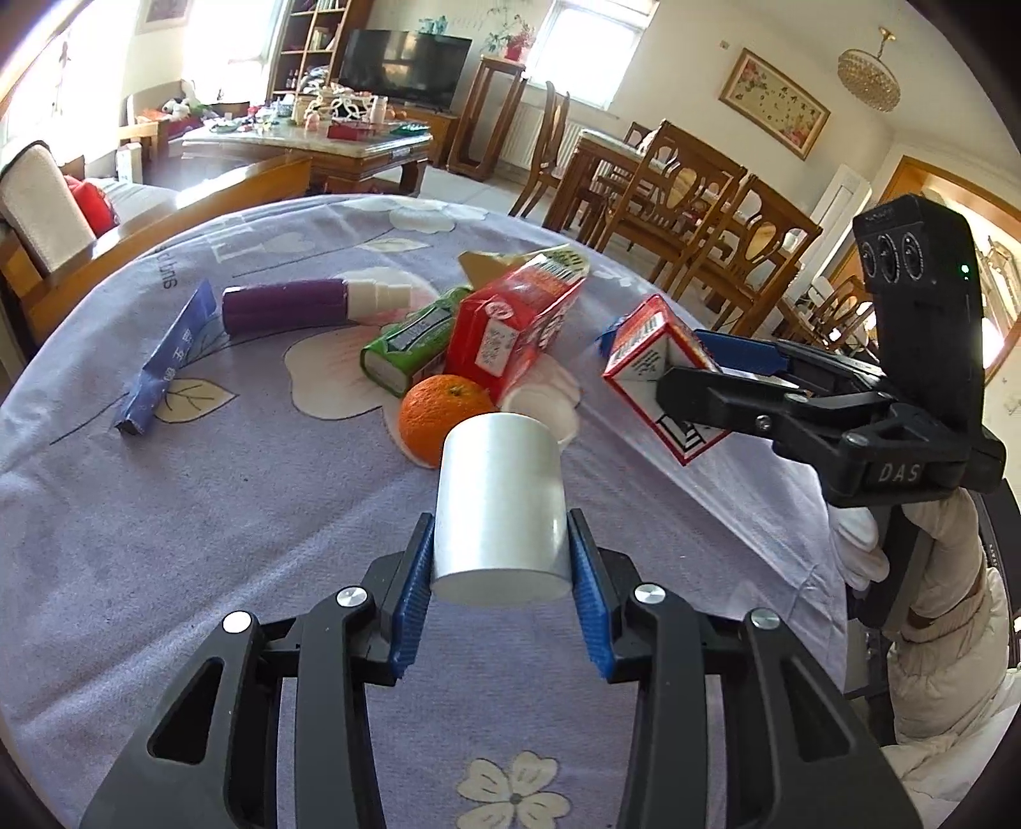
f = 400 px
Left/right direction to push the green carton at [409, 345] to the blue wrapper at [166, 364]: left.
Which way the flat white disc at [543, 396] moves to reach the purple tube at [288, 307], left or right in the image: left.
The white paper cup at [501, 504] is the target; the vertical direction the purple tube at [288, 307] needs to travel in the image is down.
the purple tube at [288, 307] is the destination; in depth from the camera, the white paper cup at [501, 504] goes farther
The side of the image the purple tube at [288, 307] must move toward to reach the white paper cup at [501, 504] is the right.
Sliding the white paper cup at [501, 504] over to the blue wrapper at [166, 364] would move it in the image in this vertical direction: up.
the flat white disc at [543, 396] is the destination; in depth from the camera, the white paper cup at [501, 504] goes farther
